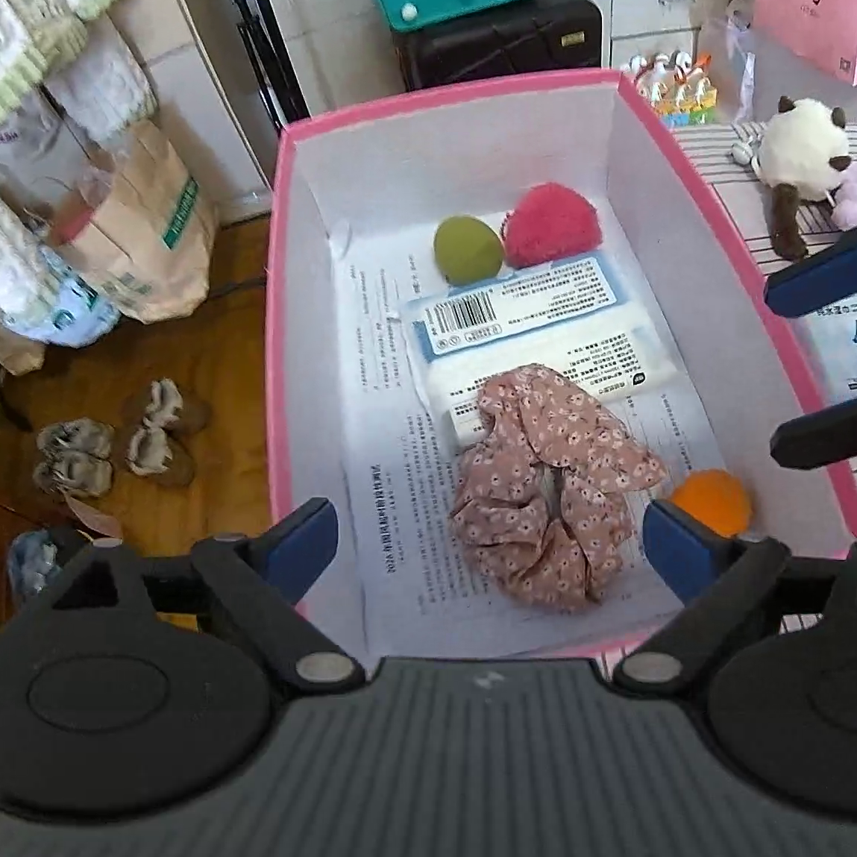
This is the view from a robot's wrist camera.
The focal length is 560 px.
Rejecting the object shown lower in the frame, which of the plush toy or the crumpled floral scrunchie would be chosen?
the plush toy
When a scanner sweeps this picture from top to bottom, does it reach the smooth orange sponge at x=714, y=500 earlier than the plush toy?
no
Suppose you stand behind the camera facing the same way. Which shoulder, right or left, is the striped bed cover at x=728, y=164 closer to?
right
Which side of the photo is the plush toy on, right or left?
right
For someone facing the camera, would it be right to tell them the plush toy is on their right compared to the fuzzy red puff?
no
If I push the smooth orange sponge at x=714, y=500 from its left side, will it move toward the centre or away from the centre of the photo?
away from the centre
